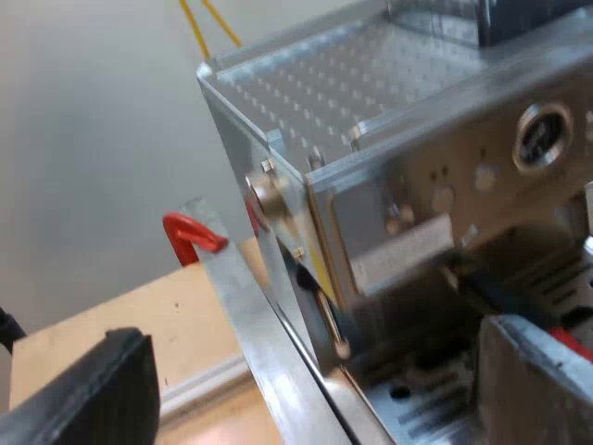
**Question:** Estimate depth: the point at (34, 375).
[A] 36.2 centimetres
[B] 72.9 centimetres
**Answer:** B

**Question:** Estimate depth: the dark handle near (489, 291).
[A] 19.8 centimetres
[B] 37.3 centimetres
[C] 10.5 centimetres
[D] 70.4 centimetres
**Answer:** B

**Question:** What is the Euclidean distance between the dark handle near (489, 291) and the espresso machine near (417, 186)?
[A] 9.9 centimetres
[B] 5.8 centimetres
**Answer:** A

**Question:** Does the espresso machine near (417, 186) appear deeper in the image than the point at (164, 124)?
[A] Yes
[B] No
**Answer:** B

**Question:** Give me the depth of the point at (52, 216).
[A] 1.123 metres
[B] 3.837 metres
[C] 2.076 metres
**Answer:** A

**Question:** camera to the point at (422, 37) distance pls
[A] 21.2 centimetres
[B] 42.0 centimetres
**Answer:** B

